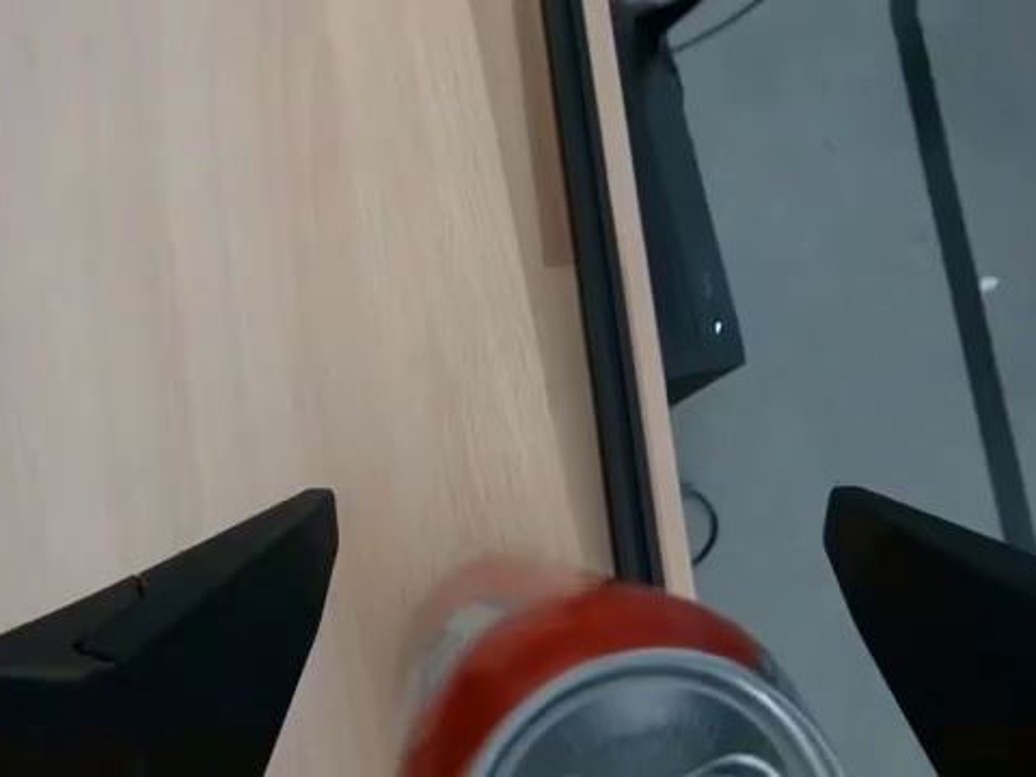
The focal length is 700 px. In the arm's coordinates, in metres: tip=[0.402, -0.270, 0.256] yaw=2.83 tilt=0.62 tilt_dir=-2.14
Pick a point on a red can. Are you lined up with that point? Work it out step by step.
Red can: at (607, 680)
Spot straight below the gripper: (495, 537)
Error right in the image ≈ 0.000 m
Error up in the image ≈ -0.023 m
Image right, in the arm's axes = (cos(yaw), sin(yaw)) = (cos(2.83), sin(2.83)) = (-0.952, 0.307)
Image up, in the arm's axes = (-sin(yaw), cos(yaw)) = (-0.307, -0.952)
Move = error right · image right + error up · image up = 0.000 · (-0.952, 0.307) + (-0.023) · (-0.307, -0.952) = (0.007, 0.022) m
Target = tip + move = (0.402, -0.270) + (0.007, 0.022) = (0.409, -0.248) m
Length of the move = √(0.007² + 0.022²) = 0.023 m
Lined up (within 0.02 m)? 0.023 ≥ 0.02, so no
